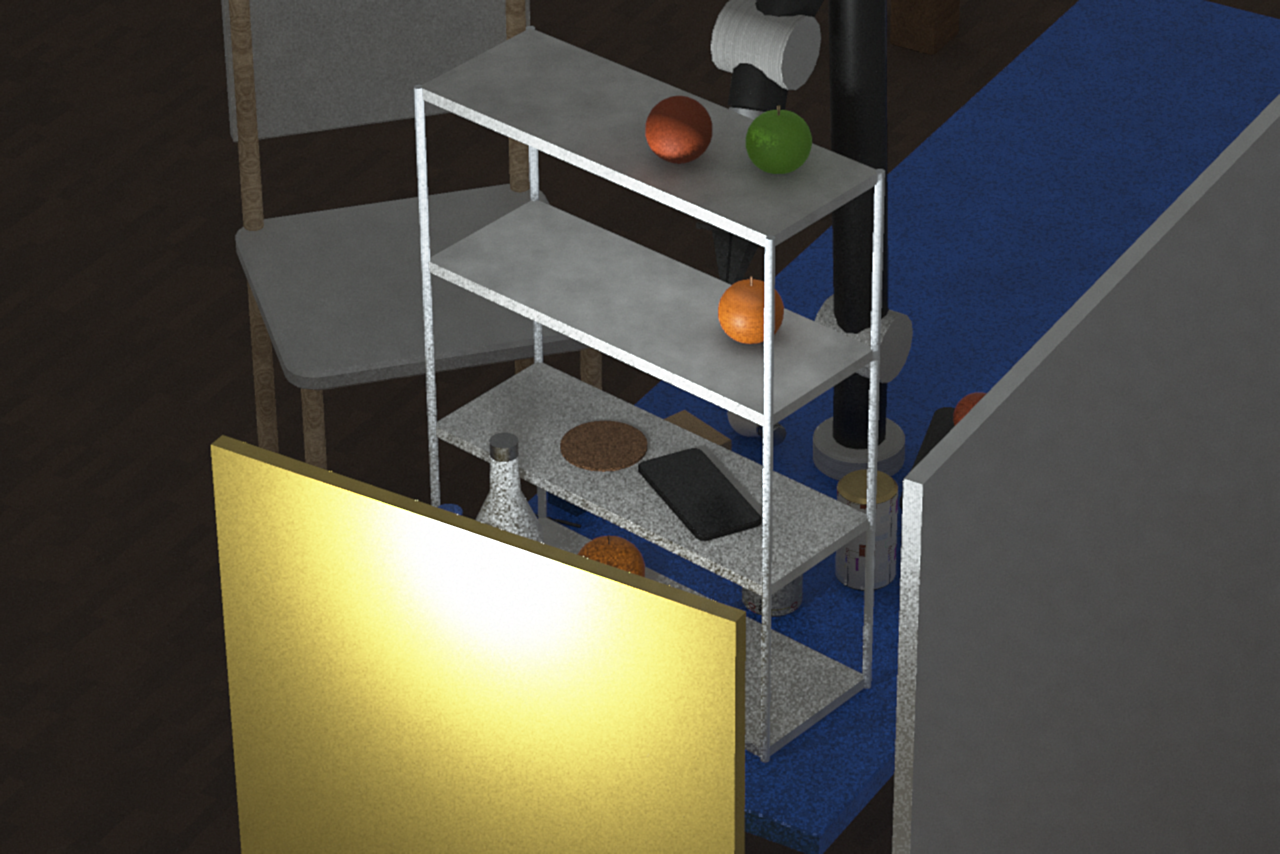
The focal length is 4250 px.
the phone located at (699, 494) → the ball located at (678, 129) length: 0.45 metres
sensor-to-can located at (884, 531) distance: 4.63 metres
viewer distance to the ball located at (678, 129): 4.15 metres
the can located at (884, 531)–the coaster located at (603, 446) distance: 0.34 metres
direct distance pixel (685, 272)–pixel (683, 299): 0.05 metres
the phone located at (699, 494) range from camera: 4.42 metres
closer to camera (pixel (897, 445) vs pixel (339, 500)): pixel (339, 500)
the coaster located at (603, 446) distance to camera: 4.51 metres
